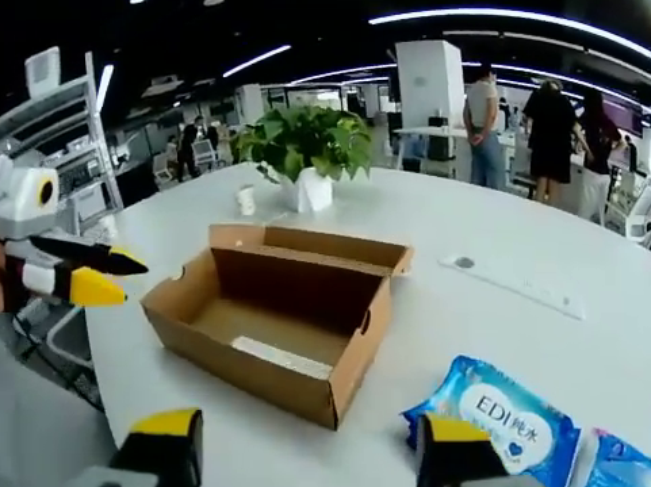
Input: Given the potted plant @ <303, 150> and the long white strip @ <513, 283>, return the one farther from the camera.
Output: the potted plant
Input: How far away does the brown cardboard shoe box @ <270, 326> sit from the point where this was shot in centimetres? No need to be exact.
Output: around 38 cm
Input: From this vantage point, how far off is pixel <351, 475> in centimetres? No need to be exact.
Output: around 19 cm
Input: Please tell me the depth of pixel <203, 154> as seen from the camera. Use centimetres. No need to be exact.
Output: around 480 cm
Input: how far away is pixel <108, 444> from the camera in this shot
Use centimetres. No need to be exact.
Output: around 21 cm
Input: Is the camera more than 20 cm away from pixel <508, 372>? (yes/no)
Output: yes
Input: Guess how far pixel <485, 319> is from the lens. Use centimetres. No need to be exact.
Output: around 35 cm
